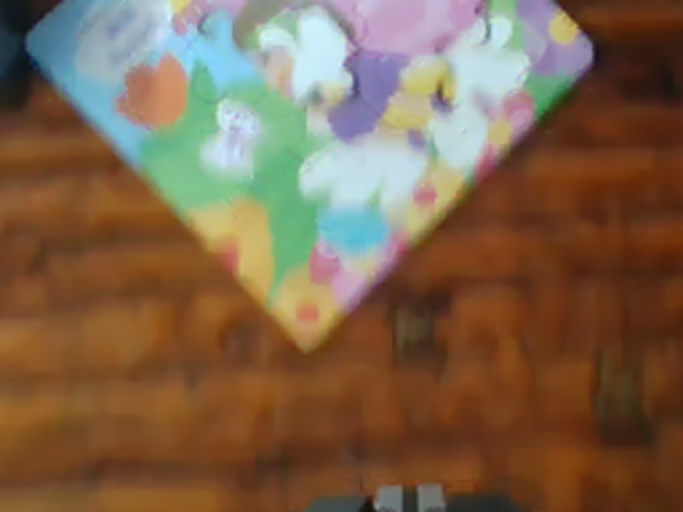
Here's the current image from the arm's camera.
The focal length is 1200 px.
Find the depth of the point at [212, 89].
17.0 inches

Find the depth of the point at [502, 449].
16.8 inches

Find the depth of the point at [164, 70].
17.1 inches

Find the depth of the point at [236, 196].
17.0 inches

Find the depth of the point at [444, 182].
16.9 inches

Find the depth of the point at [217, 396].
17.0 inches

